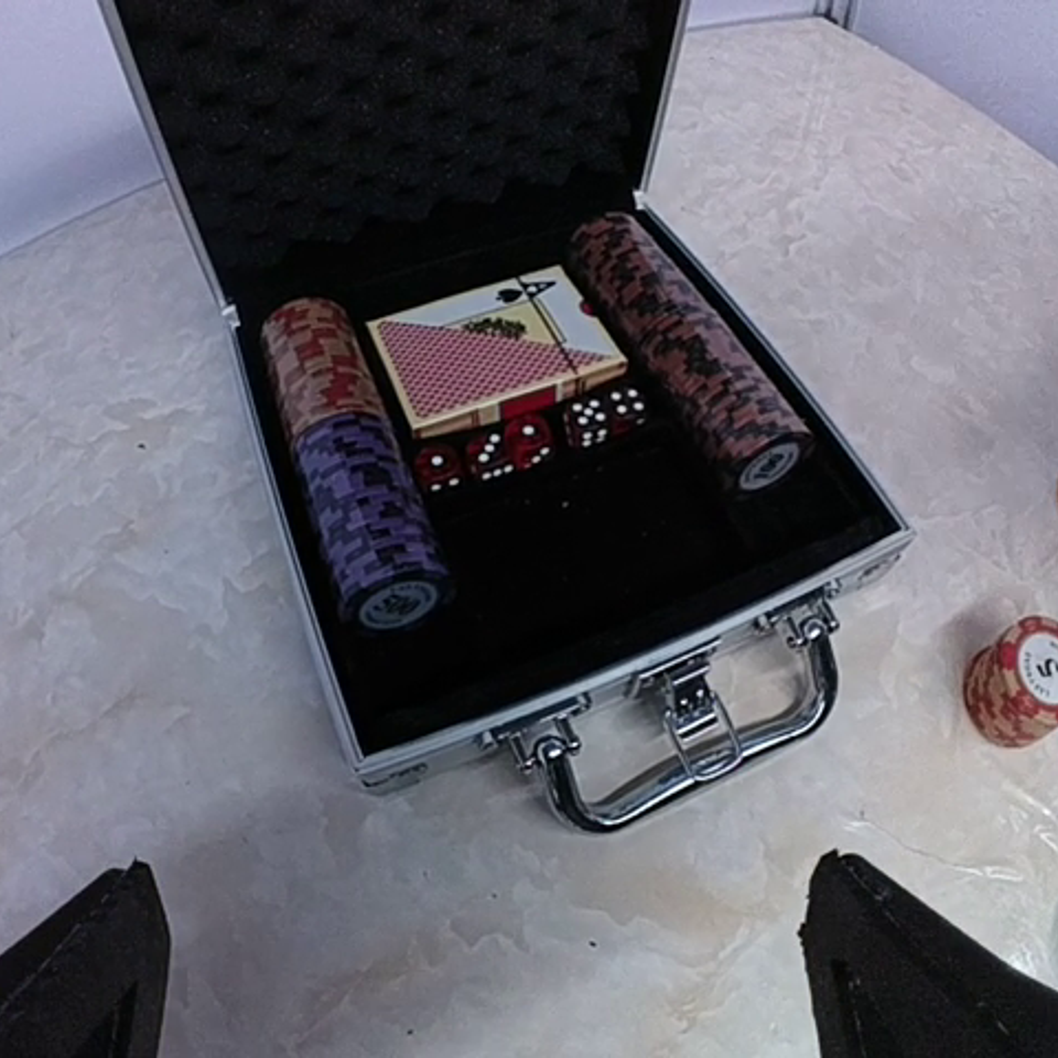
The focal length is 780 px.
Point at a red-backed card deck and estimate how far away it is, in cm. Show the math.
Location: (501, 351)
Opposite edges: (392, 384), (599, 321)
Span in pixels = sqrt((599 - 392)^2 + (384 - 321)^2) = 216 px
Actual span ≈ 8.9 cm
Depth = focal length * actual span / span in pixels = 780 * 8.9 / 216 = 32.1 cm
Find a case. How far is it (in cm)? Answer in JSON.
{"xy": [378, 155], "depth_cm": 28.4}
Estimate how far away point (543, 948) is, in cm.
21.2
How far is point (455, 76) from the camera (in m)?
0.260
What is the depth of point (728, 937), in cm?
20.9
